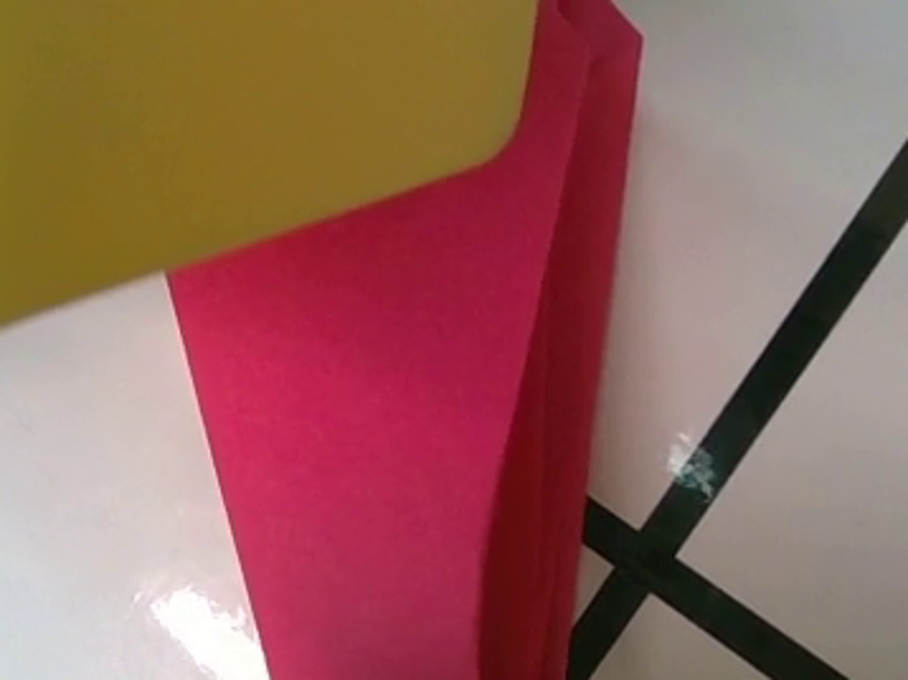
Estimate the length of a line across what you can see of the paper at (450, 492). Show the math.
Physical size ≈ 3.8 cm
Edge pixels: (219, 467), (582, 507)
Size in the image = sqrt((582 - 219)^2 + (507 - 467)^2) = 365 px
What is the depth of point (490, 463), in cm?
9.1
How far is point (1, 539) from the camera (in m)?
0.123
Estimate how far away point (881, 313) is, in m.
0.086
